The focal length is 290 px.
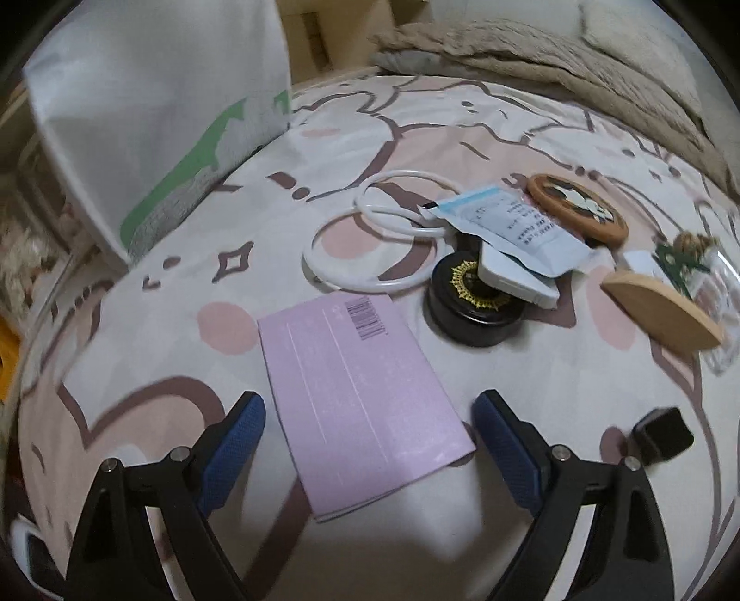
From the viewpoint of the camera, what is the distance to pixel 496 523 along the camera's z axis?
3.04 inches

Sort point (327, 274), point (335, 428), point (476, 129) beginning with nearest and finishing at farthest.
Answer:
point (335, 428)
point (327, 274)
point (476, 129)

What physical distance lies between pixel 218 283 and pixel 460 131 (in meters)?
0.27

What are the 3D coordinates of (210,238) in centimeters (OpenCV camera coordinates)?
(-11.6, -5.9, 18.3)

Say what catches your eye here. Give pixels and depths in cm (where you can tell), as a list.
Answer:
- small black plug (664, 435)
- black tin (472, 310): 11.6 cm
- pink booklet (356, 384): 11.7 cm

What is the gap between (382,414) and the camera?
4.27 inches

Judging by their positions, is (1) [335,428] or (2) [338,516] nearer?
(2) [338,516]

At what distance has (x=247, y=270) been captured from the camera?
0.529 ft

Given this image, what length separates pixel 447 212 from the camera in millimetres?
159

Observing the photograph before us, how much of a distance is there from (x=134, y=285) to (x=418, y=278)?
208 millimetres

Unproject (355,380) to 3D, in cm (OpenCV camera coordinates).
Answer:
(-0.5, 2.7, 11.8)

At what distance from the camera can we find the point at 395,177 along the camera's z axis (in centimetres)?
20.3

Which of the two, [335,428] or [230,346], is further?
[230,346]

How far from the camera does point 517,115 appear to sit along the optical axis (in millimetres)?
294

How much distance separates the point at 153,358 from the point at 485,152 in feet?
1.04

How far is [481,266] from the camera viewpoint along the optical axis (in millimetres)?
113

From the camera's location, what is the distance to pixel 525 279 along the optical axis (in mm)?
107

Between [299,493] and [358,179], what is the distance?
0.21 metres
